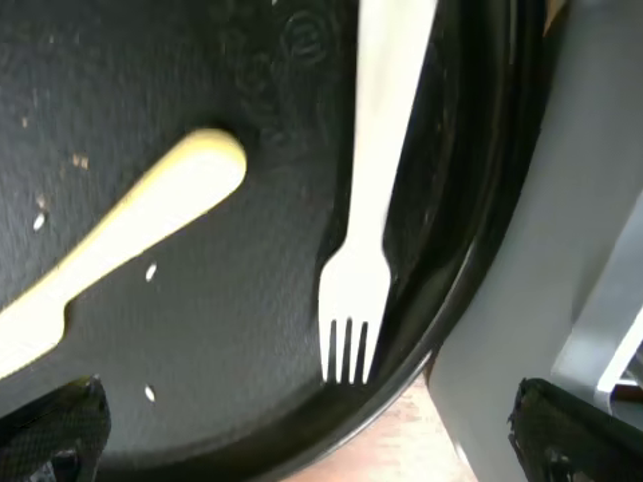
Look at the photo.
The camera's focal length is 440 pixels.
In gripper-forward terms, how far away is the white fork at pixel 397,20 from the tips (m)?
0.065 metres forward.
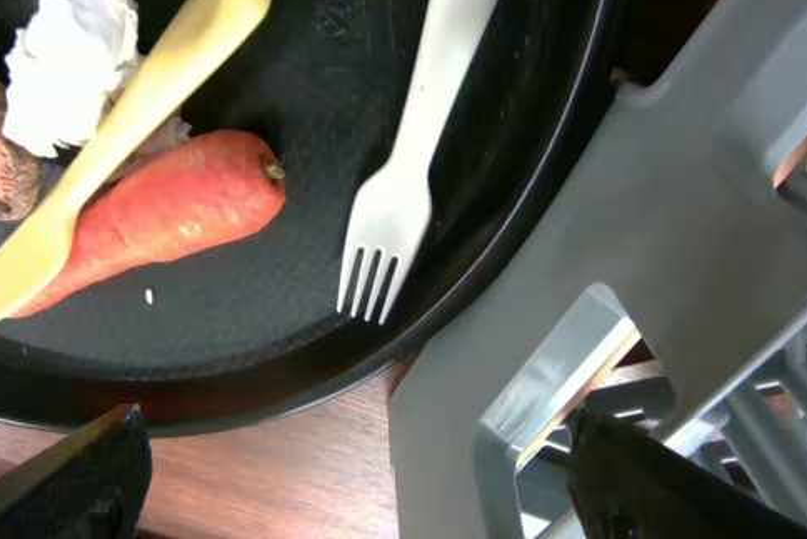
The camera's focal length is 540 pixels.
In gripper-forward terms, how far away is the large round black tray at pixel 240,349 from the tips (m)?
0.111 metres forward.
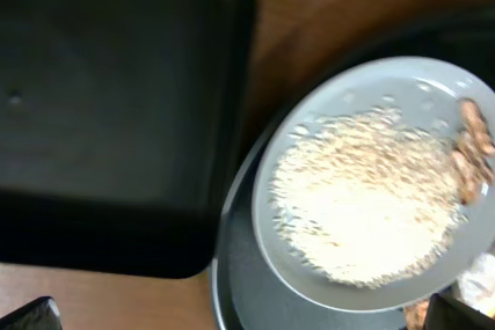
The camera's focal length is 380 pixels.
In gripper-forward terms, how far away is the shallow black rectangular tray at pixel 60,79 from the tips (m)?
0.161 metres forward.
